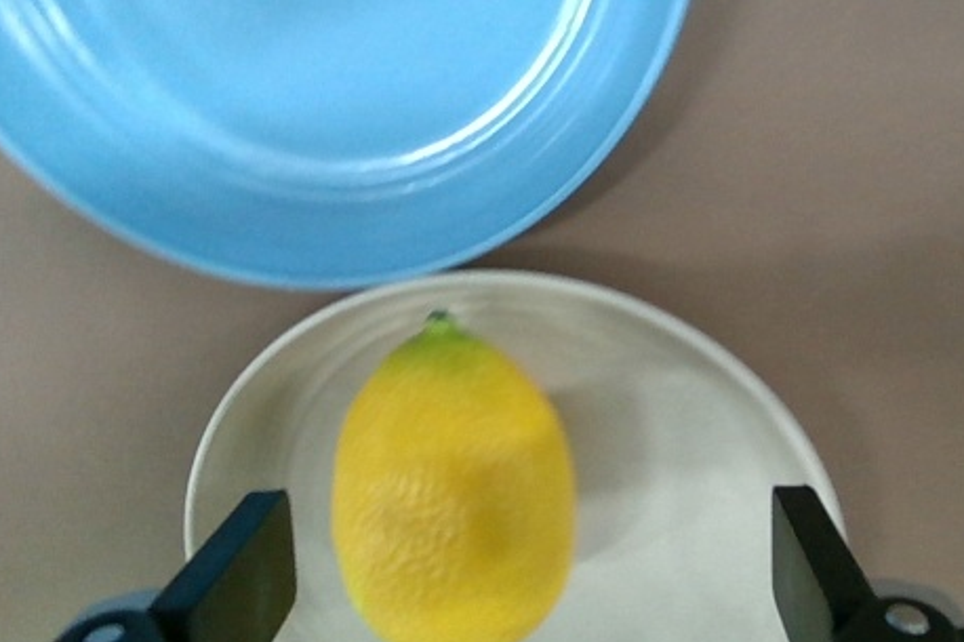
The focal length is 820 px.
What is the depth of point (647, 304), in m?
0.237
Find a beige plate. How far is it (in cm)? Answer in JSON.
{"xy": [701, 409], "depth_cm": 23.2}
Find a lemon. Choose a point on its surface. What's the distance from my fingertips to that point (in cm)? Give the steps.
Where the fingertips would meet: pixel (534, 499), depth ≈ 16.4 cm
Lemon: pixel (453, 493), depth ≈ 20.0 cm
Forward = object depth - fingertip depth = 20.0 - 16.4 = 3.6 cm
Right of the fingertips ≈ -2.2 cm
Down from the fingertips ≈ 1.2 cm
Total distance = sqrt(forward^2 + right^2 + down^2) = sqrt(3.6^2 + (-2.2)^2 + 1.2^2) = 4.4 cm
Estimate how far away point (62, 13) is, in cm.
21.2
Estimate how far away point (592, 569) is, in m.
0.257
